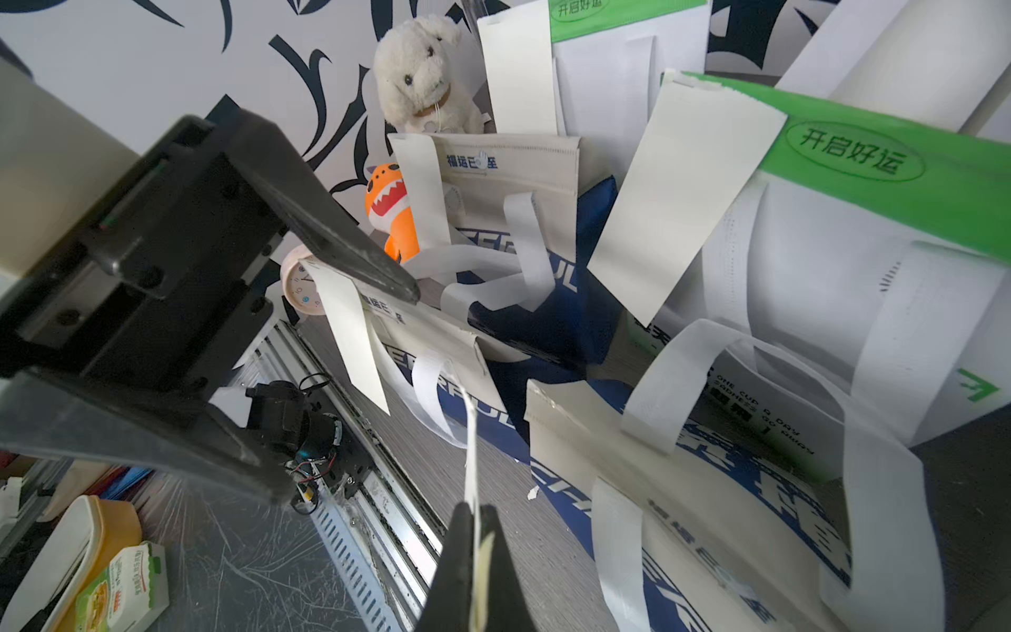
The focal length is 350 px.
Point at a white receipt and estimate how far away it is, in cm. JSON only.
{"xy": [711, 135], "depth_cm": 19.3}
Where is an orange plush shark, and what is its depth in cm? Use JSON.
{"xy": [387, 205], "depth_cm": 60.6}
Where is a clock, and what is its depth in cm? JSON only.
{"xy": [296, 282], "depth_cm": 60.5}
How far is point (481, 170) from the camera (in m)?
0.298
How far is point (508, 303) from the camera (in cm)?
31.6
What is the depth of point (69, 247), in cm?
12.0
